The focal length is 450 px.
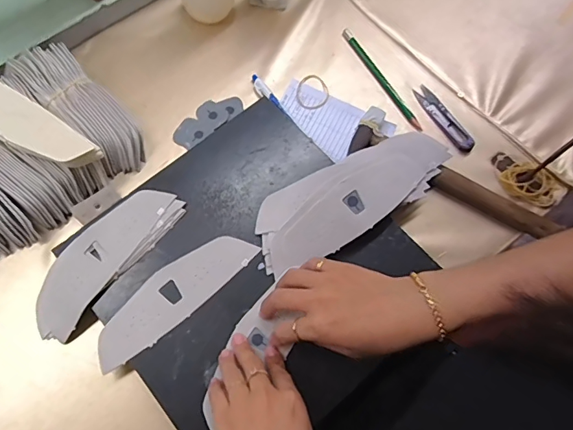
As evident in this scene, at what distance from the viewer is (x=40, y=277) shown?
455mm

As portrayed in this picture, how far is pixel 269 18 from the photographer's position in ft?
2.007

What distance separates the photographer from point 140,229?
0.458 metres

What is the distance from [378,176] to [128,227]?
26.7cm

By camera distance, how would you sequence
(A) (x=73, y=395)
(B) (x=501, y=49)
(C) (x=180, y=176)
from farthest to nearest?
(B) (x=501, y=49) → (C) (x=180, y=176) → (A) (x=73, y=395)

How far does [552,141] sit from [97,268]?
1.748 feet

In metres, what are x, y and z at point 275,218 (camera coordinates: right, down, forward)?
(-0.014, 0.003, 0.472)

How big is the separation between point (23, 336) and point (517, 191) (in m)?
0.561

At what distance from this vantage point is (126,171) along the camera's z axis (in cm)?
50.9

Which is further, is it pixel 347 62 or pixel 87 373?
pixel 347 62

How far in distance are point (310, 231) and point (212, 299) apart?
0.397ft

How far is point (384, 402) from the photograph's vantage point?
413 millimetres

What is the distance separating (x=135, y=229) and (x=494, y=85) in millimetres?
473

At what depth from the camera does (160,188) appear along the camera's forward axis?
479 millimetres

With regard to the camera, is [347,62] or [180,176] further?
[347,62]

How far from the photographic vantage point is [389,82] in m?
0.586

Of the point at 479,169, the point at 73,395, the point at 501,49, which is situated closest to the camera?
the point at 73,395

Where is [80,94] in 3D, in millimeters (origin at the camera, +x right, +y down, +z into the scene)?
(-233, -136, 480)

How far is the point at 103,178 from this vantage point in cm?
48.7

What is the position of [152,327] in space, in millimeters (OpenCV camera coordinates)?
(-134, 112, 431)

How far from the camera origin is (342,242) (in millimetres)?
462

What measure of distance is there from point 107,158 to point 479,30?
50.6 centimetres
